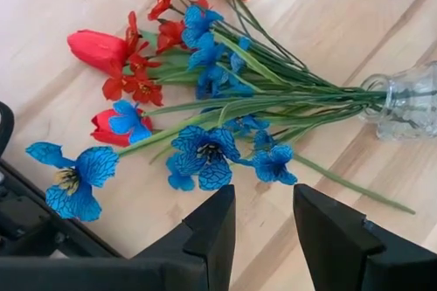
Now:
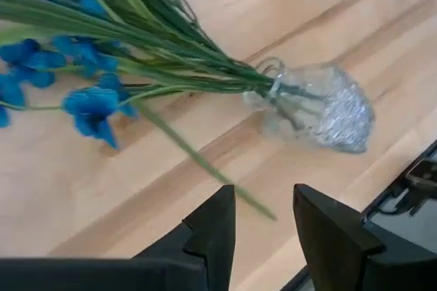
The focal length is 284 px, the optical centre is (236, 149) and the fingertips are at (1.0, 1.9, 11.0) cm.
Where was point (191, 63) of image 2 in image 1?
[315, 103]
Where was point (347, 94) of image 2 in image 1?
out of view
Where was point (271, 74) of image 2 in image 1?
[378, 88]
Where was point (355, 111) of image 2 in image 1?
out of view
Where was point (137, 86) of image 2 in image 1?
[281, 133]
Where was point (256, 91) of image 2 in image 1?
[371, 107]
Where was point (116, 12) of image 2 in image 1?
[254, 85]
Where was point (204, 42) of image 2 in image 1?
[315, 82]
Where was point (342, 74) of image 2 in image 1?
out of view
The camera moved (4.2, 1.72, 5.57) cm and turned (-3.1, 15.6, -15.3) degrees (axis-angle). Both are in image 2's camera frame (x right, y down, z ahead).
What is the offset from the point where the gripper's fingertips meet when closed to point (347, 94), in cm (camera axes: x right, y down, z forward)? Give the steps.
Same point in image 1: out of view, so can't triangulate
Depth by eye ≈ 23.7 cm
Right of the camera = (x - centre x) · depth / focal length = (347 - 236) · 23.7 / 284 = 9.3 cm
Down from the camera = (y - centre y) · depth / focal length = (94 - 149) · 23.7 / 284 = -4.6 cm
Offset = (right, down, depth) - fingertips = (9.3, -4.6, 23.7) - (1.0, 1.9, 11.0) = (8.3, -6.5, 12.7) cm
Between the fingers? no
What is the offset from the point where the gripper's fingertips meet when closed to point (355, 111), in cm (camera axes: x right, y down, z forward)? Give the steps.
Same point in image 1: out of view, so can't triangulate
Depth by eye ≈ 24.5 cm
Right of the camera = (x - centre x) · depth / focal length = (355 - 236) · 24.5 / 284 = 10.3 cm
Down from the camera = (y - centre y) · depth / focal length = (111 - 149) · 24.5 / 284 = -3.3 cm
Offset = (right, down, depth) - fingertips = (10.3, -3.3, 24.5) - (1.0, 1.9, 11.0) = (9.3, -5.2, 13.5) cm
Between the fingers? no
